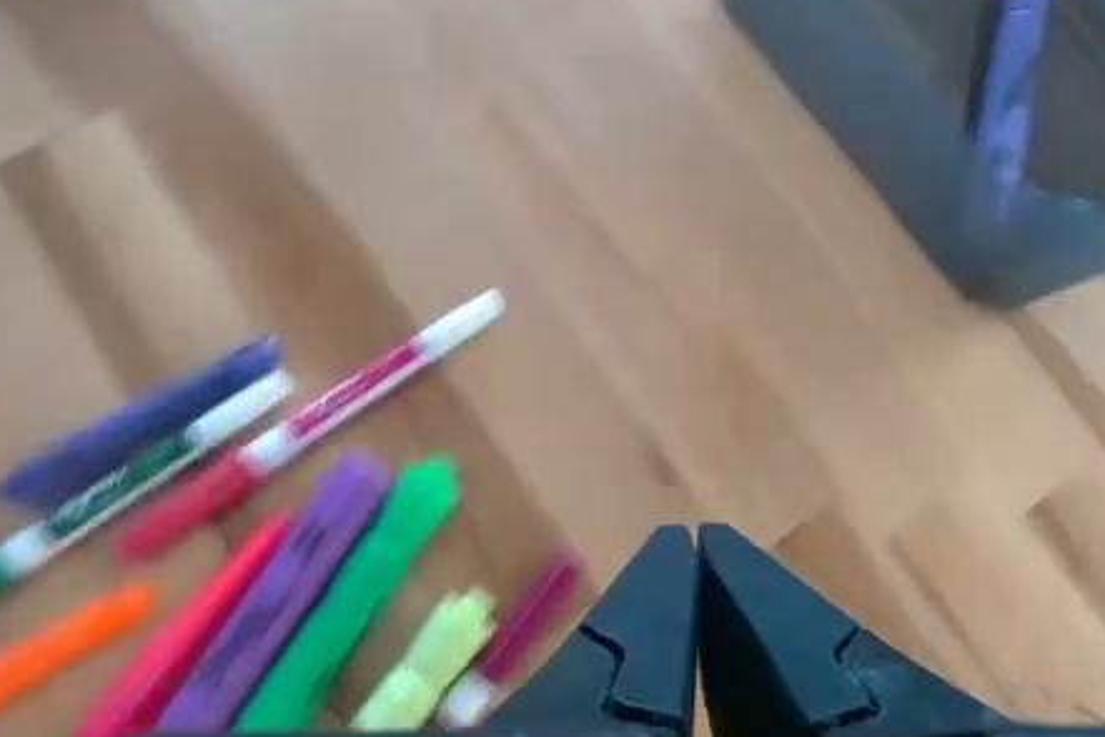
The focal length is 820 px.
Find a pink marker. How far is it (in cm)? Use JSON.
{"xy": [221, 487], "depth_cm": 24.3}
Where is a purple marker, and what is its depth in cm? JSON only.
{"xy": [289, 587], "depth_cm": 23.0}
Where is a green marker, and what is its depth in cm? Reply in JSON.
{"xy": [38, 542], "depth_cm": 23.2}
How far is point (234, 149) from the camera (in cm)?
27.3
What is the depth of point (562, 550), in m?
0.259
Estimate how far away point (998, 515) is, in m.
0.281
